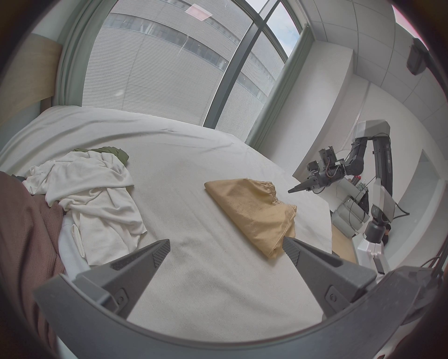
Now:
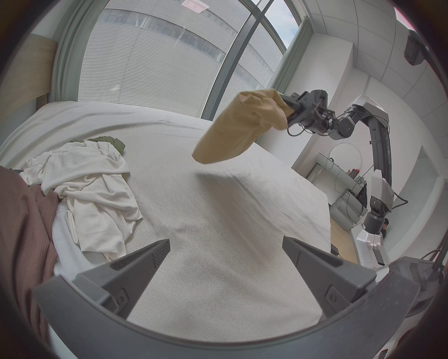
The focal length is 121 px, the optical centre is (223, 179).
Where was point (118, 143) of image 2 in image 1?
[122, 154]
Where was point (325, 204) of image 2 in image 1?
[327, 212]
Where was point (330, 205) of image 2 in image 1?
[332, 212]
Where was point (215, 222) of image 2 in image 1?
[217, 235]
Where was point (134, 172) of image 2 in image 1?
[138, 184]
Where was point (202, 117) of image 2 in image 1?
[205, 125]
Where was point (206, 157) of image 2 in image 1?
moved
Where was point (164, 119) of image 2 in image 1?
[167, 128]
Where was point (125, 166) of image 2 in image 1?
[129, 178]
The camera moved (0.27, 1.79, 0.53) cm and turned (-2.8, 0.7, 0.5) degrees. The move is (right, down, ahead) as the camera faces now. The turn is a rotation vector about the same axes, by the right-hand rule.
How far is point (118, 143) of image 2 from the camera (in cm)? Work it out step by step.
Match in image 1: (122, 154)
Lens distortion: too large to triangulate
Estimated depth ≈ 24.7 cm
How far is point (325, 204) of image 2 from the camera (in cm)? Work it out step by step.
Match in image 1: (327, 212)
Lens distortion: too large to triangulate
Estimated depth ≈ 67.6 cm
